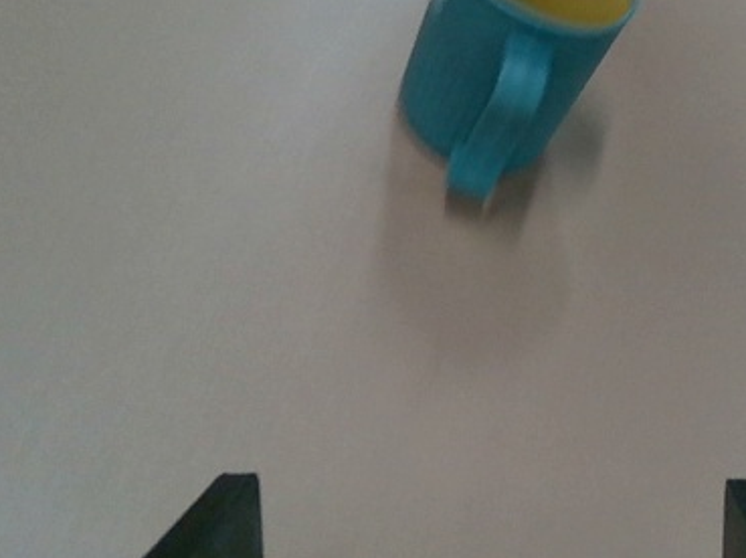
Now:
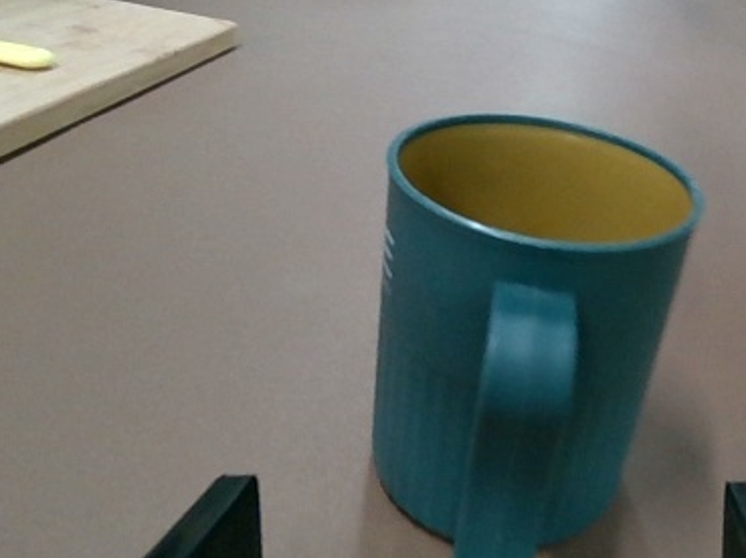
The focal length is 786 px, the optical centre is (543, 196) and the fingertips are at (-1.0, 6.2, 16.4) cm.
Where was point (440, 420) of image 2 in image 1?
[457, 92]
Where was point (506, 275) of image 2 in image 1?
[517, 28]
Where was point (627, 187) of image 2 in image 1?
out of view
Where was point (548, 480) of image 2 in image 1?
[513, 142]
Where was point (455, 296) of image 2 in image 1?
[484, 31]
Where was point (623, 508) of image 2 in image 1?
[543, 163]
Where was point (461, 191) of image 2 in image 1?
out of view
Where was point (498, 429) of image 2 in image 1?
[495, 118]
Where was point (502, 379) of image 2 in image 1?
[503, 94]
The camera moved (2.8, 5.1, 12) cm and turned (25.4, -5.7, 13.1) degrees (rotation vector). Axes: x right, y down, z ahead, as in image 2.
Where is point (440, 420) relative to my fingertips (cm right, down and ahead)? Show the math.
Match in image 1: (457, 92)
Lens distortion: small
Corrected for the turn = (457, 92) rotated by (-25.4, 5.7, -13.1) degrees = (553, 460)
Parallax in x = 553 - 440 = 113 px
Pixels from centre = 553 - 543 = 10 px
Depth = (focal length × move right - pixels from centre × move ahead) / parallax = (786 × 2.8 - 10 × 12) / 113 = (2200.8 - 120) / 113 = 2080.8 / 113 = 18.4 cm
Right of the camera = (x - centre x) × depth / focal length = (440 - 543) × 18.4 / 786 = -2.4 cm
Down from the camera = (y - centre y) × depth / focal length = (420 - 196) × 18.4 / 786 = 5.2 cm
Offset = (right, down, depth) - fingertips = (-2.4, 5.2, 18.4) - (-1.0, 6.2, 16.4) = (-1.4, -1.0, 2.0) cm
Between the fingers? no
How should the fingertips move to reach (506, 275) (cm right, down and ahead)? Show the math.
Match in image 1: (517, 28)
Lens distortion: small
Corrected for the turn = (517, 28) rotated by (-25.4, 5.7, -13.1) degrees = (599, 381)
Parallax in y = 381 - 275 = 106 px
Pixels from centre = 381 - 196 = 185 px
Depth = (focal length × move down - pixels from centre × move ahead) / parallax = (786 × 5.1 - 185 × 12) / 106 = (4008.6 - 2220) / 106 = 1788.6 / 106 = 16.9 cm
Right of the camera = (x - centre x) × depth / focal length = (506 - 543) × 16.9 / 786 = -0.8 cm
Down from the camera = (y - centre y) × depth / focal length = (275 - 196) × 16.9 / 786 = 1.7 cm
Offset = (right, down, depth) - fingertips = (-0.8, 1.7, 16.9) - (-1.0, 6.2, 16.4) = (0.2, -4.5, 0.5) cm
Between the fingers? no
